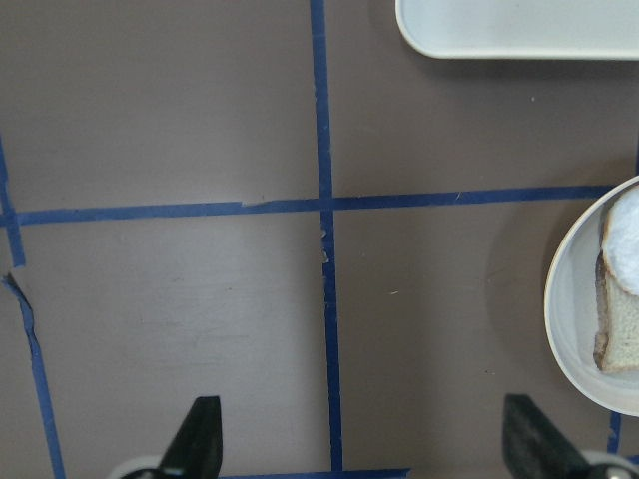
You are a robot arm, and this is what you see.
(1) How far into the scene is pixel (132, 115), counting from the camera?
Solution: 34 centimetres
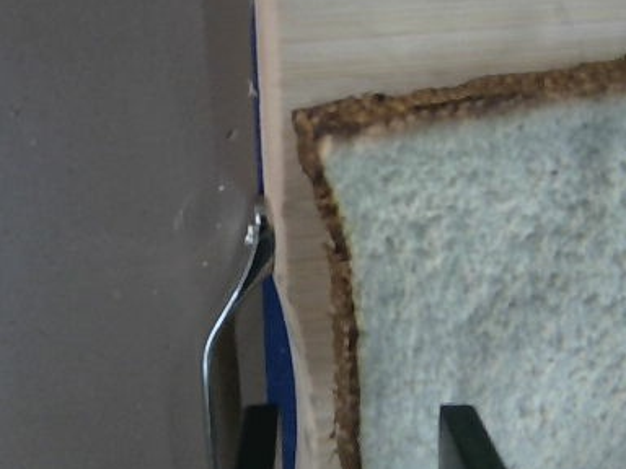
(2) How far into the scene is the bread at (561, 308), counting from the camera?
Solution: 17 centimetres
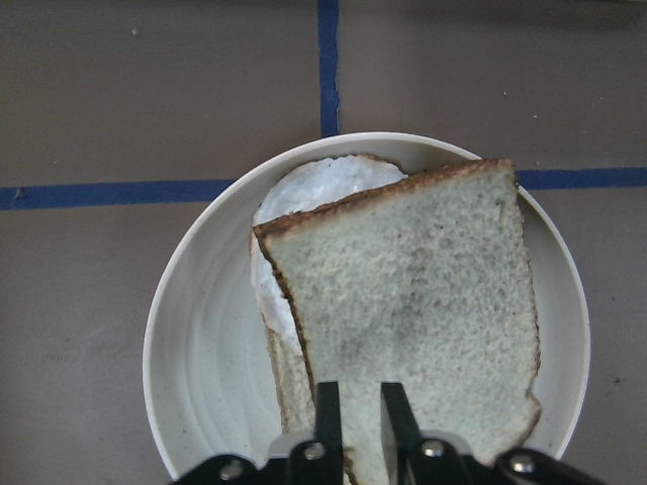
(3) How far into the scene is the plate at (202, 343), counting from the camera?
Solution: 21 centimetres
